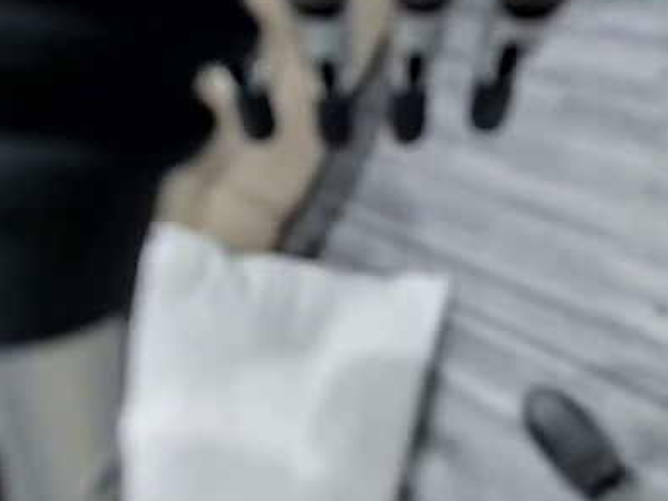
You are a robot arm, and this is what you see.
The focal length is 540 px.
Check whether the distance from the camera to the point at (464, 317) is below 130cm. yes
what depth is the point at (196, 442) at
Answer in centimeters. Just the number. 38.5
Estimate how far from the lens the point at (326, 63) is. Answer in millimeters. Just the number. 134
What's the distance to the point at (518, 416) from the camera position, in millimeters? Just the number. 541
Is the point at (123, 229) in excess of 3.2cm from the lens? yes
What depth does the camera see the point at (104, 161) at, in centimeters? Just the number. 6.0
